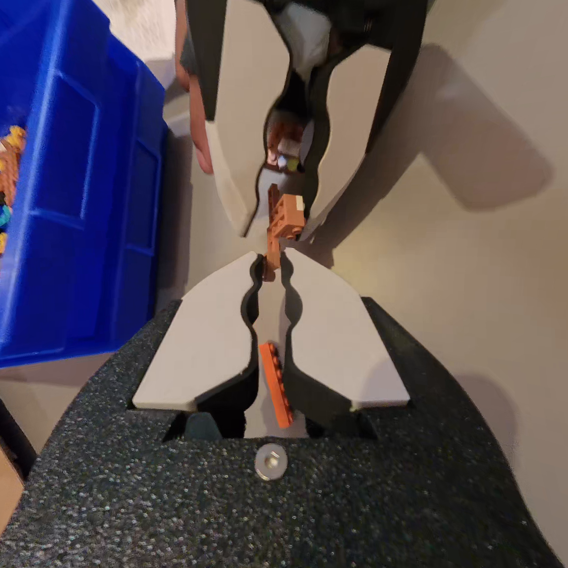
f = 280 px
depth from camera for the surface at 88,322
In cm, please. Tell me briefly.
Roughly 15.4 cm.

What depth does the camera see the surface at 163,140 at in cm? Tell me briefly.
The depth is 23.4 cm.

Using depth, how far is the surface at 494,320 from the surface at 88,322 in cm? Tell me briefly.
It's about 22.0 cm.

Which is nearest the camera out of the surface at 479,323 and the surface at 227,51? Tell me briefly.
The surface at 227,51 is closer to the camera.

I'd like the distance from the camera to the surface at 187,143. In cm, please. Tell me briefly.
I'd say 23.1 cm.

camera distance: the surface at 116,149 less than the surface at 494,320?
no

